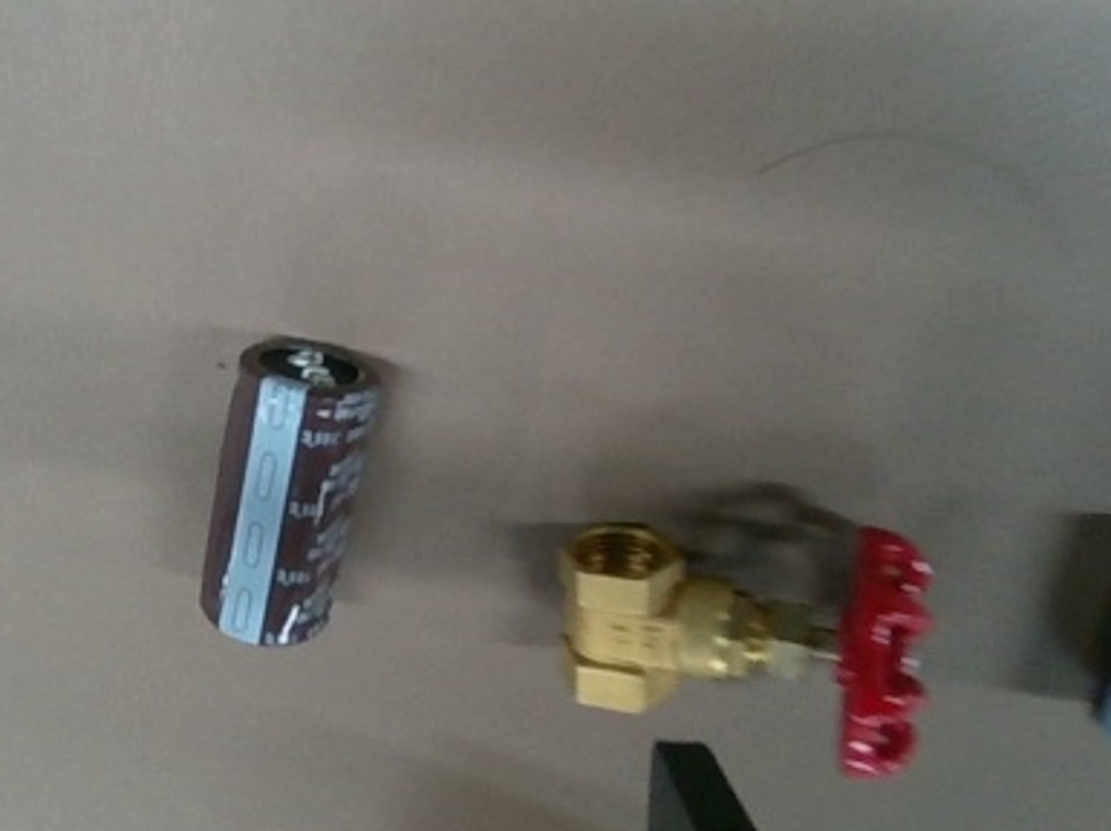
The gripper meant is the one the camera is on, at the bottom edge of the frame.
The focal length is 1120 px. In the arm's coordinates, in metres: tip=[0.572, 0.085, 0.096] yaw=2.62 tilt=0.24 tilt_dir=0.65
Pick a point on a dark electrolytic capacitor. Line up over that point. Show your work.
Dark electrolytic capacitor: pixel (307, 396)
Going straight down, the gripper lands at: (386, 510)
Offset right in the picture ≈ -0.012 m
Offset up in the picture ≈ 0.038 m
Picture right, in the arm's axes = (cos(yaw), sin(yaw)) = (cos(2.62), sin(2.62)) = (-0.867, 0.498)
Picture up, in the arm's axes = (-sin(yaw), cos(yaw)) = (-0.498, -0.867)
Move = offset right × picture right + offset up × picture up = -0.012 × (-0.867, 0.498) + 0.038 × (-0.498, -0.867) = (-0.009, -0.039) m
New position = tip + move = (0.572, 0.085) + (-0.009, -0.039) = (0.563, 0.046) m
Distance to move = √((-0.009)² + (-0.039)²) = 0.040 m
Lined up already (within 0.02 m)? 0.040 ≥ 0.02, so no
